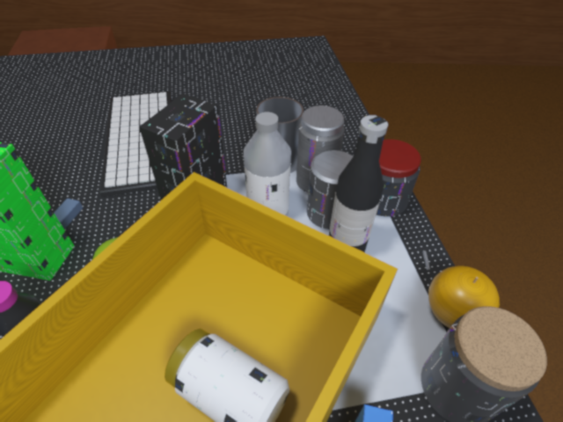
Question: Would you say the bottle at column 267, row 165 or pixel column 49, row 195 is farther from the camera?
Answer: pixel column 49, row 195

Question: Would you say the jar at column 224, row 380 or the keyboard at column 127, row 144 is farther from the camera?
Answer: keyboard

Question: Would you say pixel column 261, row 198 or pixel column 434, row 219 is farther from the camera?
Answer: pixel column 434, row 219

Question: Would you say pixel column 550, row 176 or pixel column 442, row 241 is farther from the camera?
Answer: pixel column 550, row 176

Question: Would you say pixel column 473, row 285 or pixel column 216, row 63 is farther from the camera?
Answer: pixel column 216, row 63

